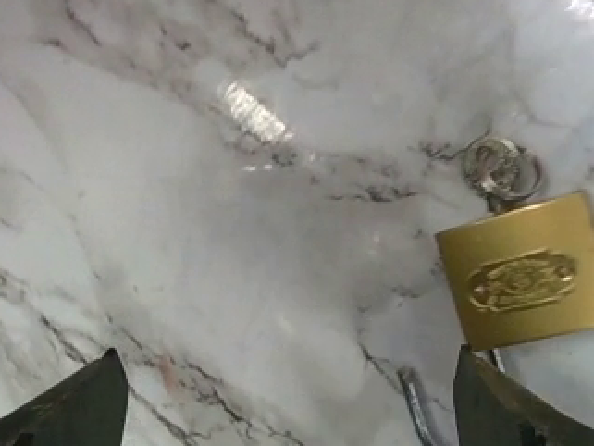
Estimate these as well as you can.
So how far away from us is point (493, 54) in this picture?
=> 178 mm
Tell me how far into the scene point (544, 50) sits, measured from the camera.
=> 172 mm
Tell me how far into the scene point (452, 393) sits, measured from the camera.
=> 189 mm
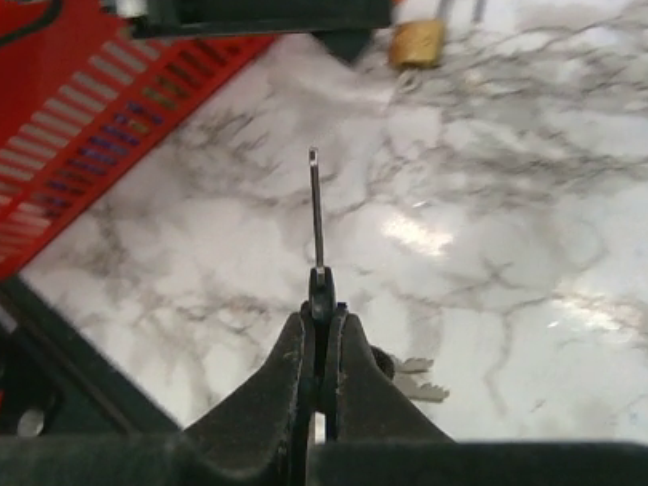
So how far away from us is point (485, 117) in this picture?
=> 387 mm
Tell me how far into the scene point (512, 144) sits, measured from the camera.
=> 372 mm
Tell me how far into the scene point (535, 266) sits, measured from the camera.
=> 344 mm
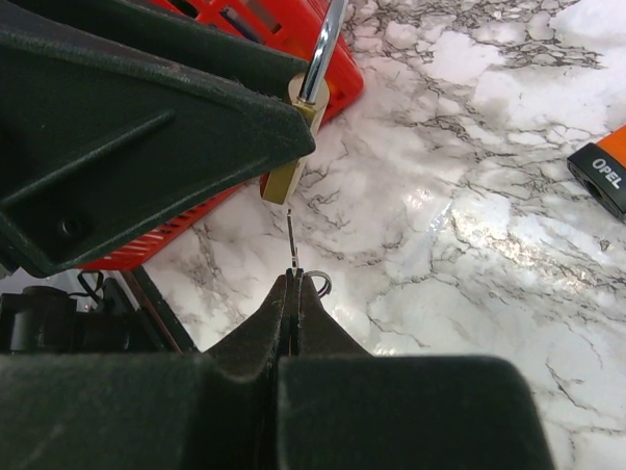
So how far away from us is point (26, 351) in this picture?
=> 385 mm
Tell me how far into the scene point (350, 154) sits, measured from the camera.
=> 367 mm
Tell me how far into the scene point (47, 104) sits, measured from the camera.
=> 98 mm
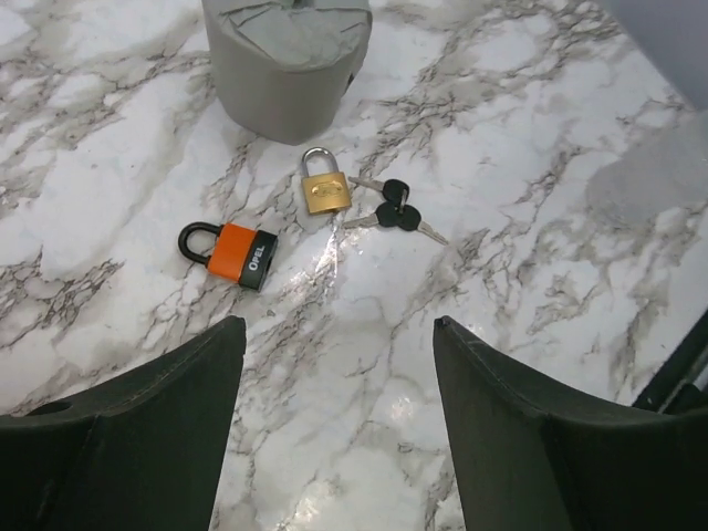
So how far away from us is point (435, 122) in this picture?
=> 406 mm
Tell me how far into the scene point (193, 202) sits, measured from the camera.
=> 347 mm
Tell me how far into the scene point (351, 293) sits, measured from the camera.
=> 359 mm
